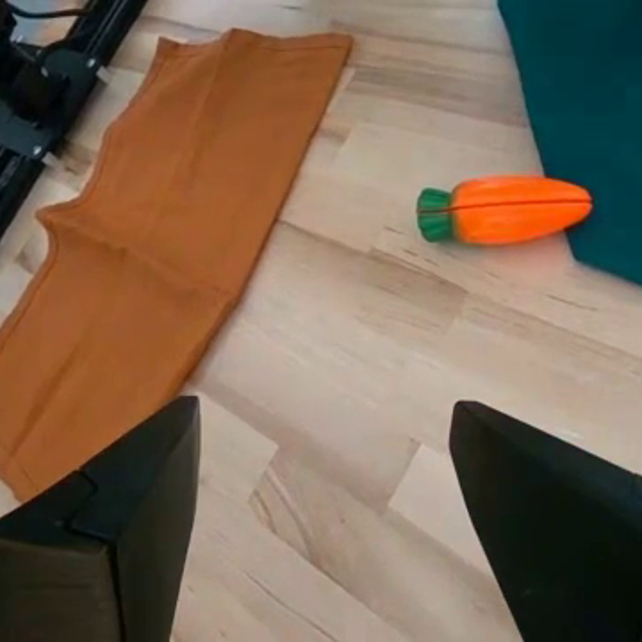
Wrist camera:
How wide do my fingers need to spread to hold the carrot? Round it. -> roughly 4 centimetres
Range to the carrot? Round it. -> roughly 31 centimetres
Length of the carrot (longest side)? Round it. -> roughly 9 centimetres
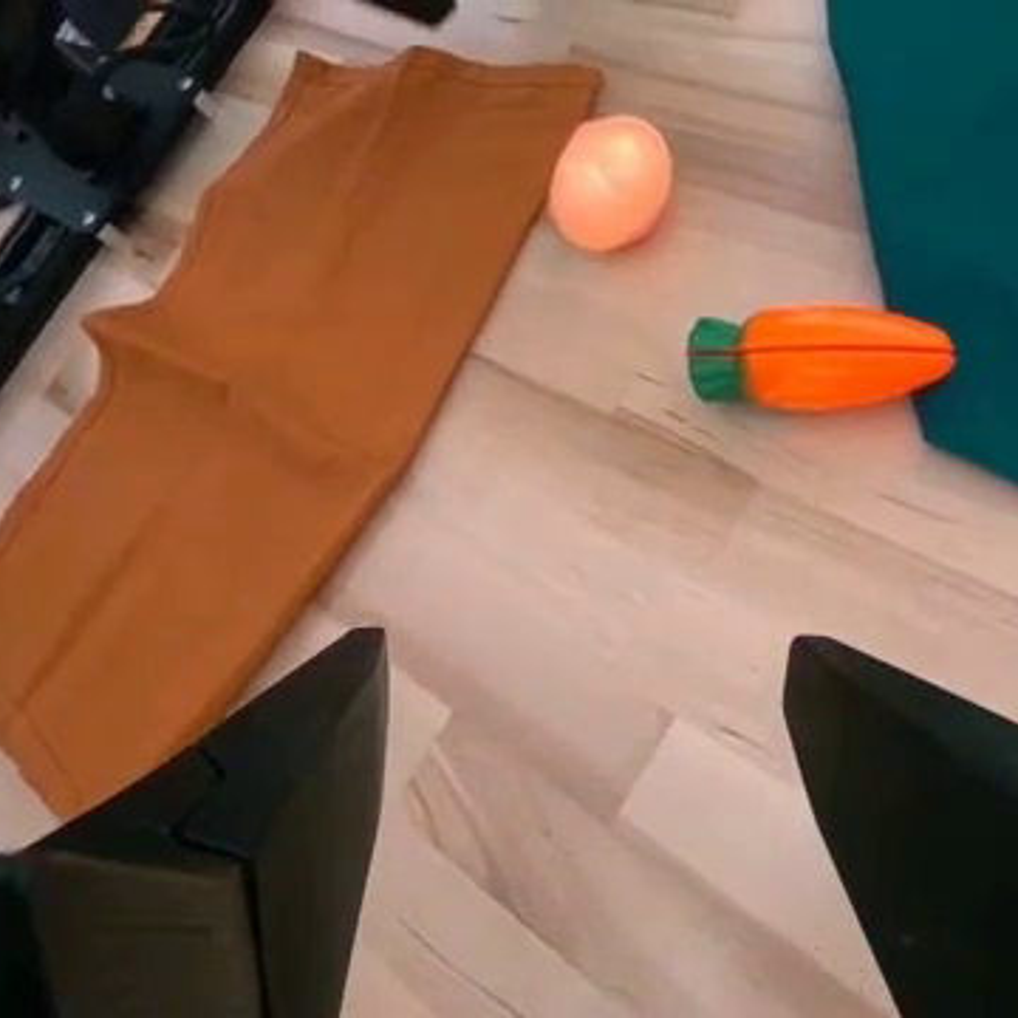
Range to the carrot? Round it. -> roughly 32 centimetres
